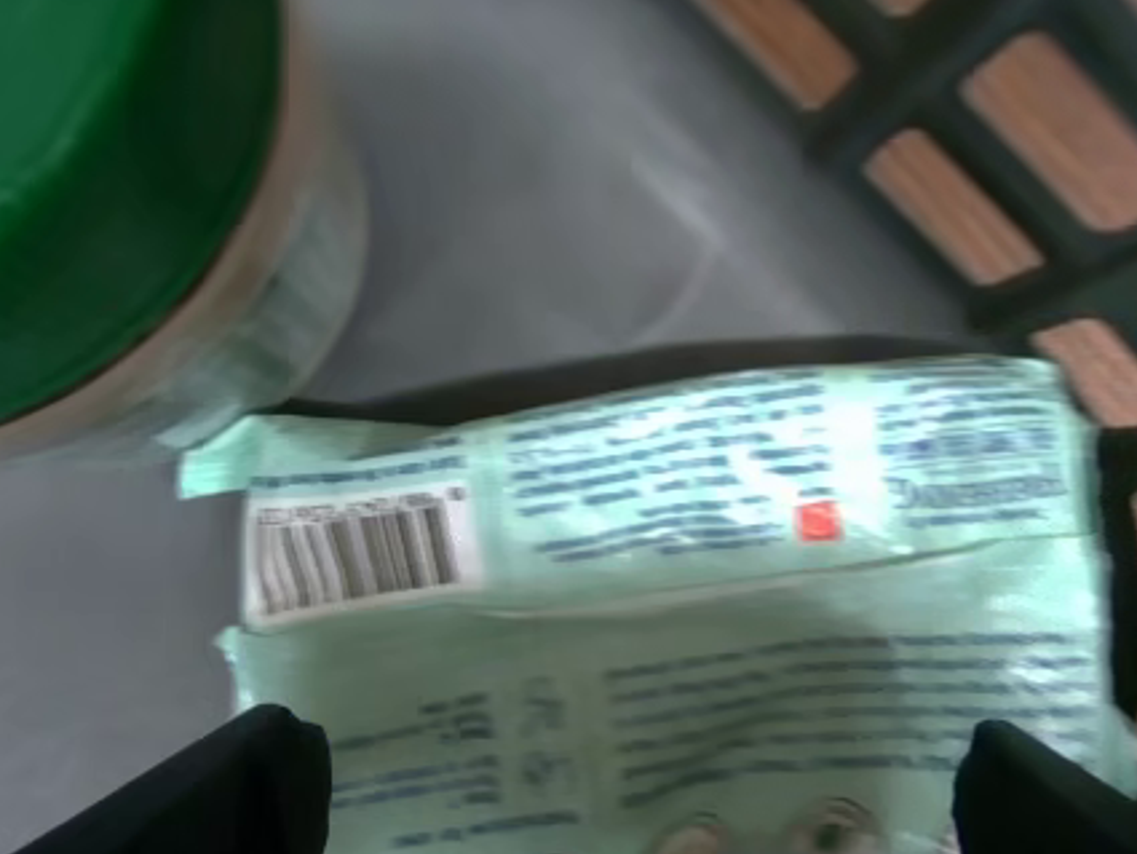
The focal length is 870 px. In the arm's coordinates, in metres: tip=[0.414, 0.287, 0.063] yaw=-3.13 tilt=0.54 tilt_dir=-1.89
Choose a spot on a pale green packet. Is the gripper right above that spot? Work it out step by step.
Pale green packet: pixel (659, 547)
Spot straight below the gripper: (605, 722)
Error right in the image ≈ 0.006 m
Error up in the image ≈ 0.022 m
Image right, in the arm's axes = (cos(yaw), sin(yaw)) = (cos(-3.13), sin(-3.13)) = (-1.000, -0.012)
Image up, in the arm's axes = (-sin(yaw), cos(yaw)) = (0.012, -1.000)
Move = error right * image right + error up * image up = 0.006 * (-1.000, -0.012) + 0.022 * (0.012, -1.000) = (-0.006, -0.022) m
Goal = tip + move = (0.414, 0.287) + (-0.006, -0.022) = (0.408, 0.265) m
Distance to move = sqrt((-0.006)^2 + (-0.022)^2) = 0.023 m
Lined up (within 0.02 m)? 0.023 >= 0.02, so no
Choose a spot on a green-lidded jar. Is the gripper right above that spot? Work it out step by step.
Green-lidded jar: pixel (17, 186)
Spot straight below the gripper: (605, 722)
Error right in the image ≈ -0.042 m
Error up in the image ≈ 0.045 m
Image right, in the arm's axes = (cos(yaw), sin(yaw)) = (cos(-3.13), sin(-3.13)) = (-1.000, -0.012)
Image up, in the arm's axes = (-sin(yaw), cos(yaw)) = (0.012, -1.000)
Move = error right * image right + error up * image up = -0.042 * (-1.000, -0.012) + 0.045 * (0.012, -1.000) = (0.043, -0.044) m
Goal = tip + move = (0.414, 0.287) + (0.043, -0.044) = (0.457, 0.243) m
Distance to move = sqrt(0.043^2 + (-0.044)^2) = 0.062 m
Lined up (within 0.02 m)? 0.062 >= 0.02, so no
